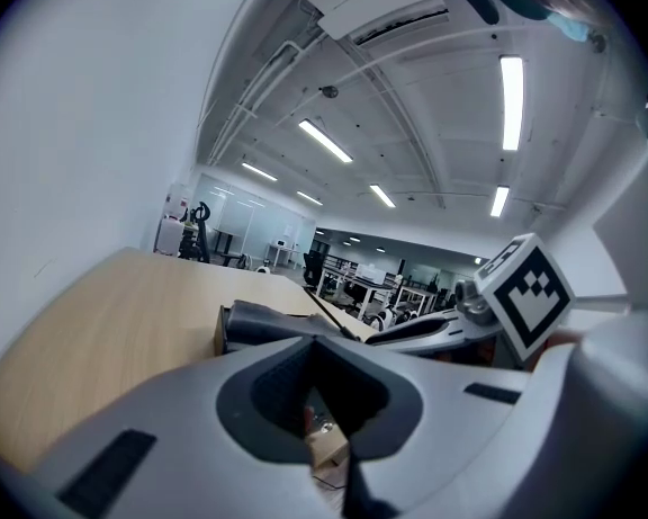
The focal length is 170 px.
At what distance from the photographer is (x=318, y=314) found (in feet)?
1.51

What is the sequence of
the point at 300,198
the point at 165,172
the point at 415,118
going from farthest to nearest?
the point at 300,198, the point at 415,118, the point at 165,172

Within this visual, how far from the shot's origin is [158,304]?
0.33m

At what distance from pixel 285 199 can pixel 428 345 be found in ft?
18.89

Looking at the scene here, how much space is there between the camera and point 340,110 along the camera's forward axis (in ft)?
8.38

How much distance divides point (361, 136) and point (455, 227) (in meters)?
3.75

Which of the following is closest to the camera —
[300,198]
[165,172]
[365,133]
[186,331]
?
[186,331]

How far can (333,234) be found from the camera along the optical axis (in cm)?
562.6

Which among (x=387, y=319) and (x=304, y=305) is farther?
(x=387, y=319)

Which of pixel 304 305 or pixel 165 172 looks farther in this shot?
pixel 165 172

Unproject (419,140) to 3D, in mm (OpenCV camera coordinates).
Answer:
(1726, -2094, 2440)

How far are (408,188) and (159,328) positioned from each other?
5588 mm

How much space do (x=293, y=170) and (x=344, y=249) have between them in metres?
3.19

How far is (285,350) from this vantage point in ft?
0.28

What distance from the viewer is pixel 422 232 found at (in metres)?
4.84

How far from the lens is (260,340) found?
29.0cm

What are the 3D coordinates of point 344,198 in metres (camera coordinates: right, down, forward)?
(0.729, -2.079, 5.593)

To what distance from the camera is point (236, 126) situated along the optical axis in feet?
7.54

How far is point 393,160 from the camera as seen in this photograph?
3600 mm

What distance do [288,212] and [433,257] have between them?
492.3cm

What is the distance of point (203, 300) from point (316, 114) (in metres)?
3.81

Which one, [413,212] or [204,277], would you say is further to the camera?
[413,212]

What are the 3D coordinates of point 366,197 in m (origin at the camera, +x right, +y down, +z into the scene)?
(1.436, -2.072, 5.443)
